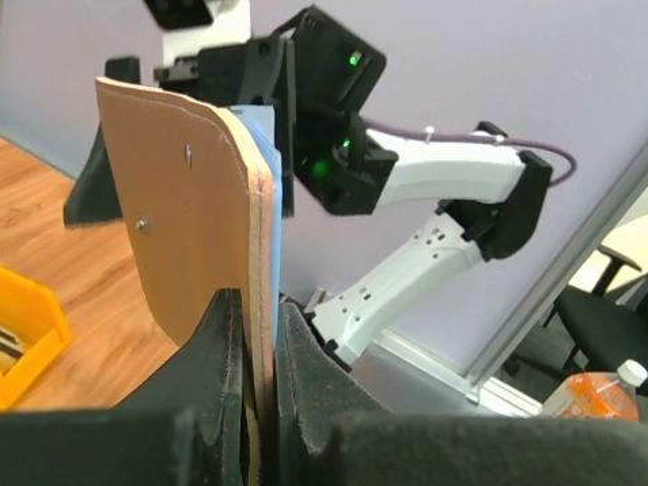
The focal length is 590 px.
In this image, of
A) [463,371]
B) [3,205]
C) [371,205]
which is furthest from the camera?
[463,371]

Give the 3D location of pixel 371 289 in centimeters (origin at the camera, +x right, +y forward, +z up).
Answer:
(5.0, 65.9, -5.2)

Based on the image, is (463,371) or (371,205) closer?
(371,205)

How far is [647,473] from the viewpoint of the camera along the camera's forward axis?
0.112ft

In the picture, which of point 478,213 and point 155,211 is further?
point 478,213

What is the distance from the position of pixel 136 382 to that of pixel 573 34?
27.24 inches

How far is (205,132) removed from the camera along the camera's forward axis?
139 mm

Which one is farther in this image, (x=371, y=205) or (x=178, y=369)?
(x=371, y=205)

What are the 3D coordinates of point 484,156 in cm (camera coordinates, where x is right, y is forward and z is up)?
(14.8, 56.2, 8.1)

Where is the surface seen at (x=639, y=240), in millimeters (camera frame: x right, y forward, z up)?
(1326, 2611, 10)

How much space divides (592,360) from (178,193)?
2303 mm

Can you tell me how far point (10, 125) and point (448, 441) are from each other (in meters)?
1.202

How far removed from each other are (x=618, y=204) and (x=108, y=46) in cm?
80.8

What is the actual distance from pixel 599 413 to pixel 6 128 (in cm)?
108.8

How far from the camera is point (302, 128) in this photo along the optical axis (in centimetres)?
42.6

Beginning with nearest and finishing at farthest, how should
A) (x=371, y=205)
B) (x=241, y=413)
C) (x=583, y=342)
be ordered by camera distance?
(x=241, y=413)
(x=371, y=205)
(x=583, y=342)

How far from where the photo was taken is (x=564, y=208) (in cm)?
85.2

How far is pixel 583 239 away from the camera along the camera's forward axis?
0.854 metres

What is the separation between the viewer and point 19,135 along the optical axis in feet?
3.455

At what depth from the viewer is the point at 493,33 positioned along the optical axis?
78.6 cm

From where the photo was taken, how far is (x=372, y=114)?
86.9 cm

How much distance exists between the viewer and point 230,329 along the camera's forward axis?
0.113 m
